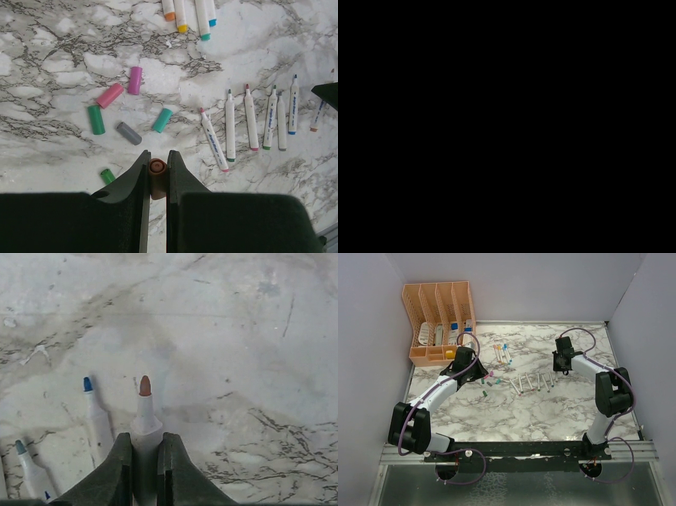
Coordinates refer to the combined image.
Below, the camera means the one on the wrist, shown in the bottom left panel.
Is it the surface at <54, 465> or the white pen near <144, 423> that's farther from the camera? The surface at <54, 465>.
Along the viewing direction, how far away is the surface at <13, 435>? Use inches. 7.0 in.
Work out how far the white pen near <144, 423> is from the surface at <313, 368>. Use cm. 9.1 cm.
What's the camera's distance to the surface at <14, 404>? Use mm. 174 mm.
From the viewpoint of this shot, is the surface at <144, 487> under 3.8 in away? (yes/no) No.
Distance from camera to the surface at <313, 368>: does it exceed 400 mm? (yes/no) No.
